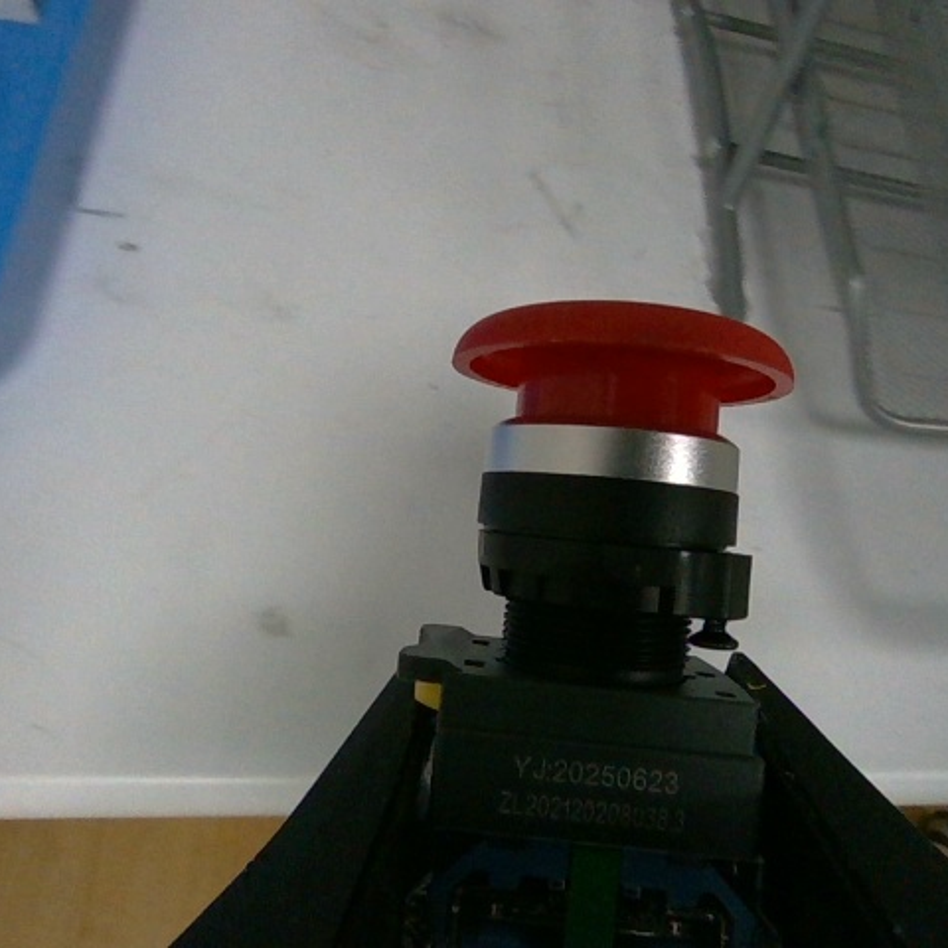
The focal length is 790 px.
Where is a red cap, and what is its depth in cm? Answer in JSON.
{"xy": [615, 364], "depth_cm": 8.0}
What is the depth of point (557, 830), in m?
0.071
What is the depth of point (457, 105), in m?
0.353
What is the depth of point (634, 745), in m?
0.073
